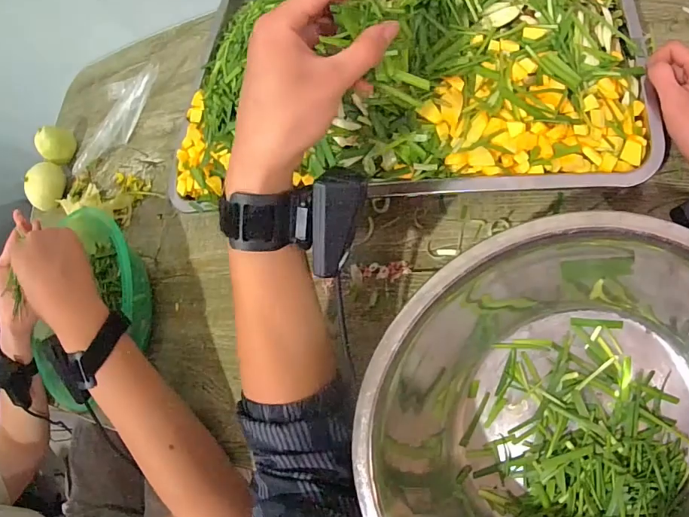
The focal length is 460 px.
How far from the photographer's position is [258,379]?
31.8 cm

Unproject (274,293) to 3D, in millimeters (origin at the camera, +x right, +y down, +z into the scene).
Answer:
(-47, 23, 307)

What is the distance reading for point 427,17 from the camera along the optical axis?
1.141 feet

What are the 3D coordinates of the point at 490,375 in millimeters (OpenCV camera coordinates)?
(118, 98, 363)

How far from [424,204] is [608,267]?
0.190 metres

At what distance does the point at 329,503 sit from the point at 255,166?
8.87 inches

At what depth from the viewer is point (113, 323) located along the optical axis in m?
0.428

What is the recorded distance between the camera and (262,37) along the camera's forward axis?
0.853 ft

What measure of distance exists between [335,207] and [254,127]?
7.2cm

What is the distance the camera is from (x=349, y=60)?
26.9cm

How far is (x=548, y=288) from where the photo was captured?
387mm

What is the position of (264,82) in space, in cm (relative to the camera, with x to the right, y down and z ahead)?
(-5.2, -10.5, 26.4)

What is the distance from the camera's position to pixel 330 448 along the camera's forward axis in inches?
12.56

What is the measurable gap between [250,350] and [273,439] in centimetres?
6.5

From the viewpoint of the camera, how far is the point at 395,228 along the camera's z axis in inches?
16.68

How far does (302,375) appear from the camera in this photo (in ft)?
1.039
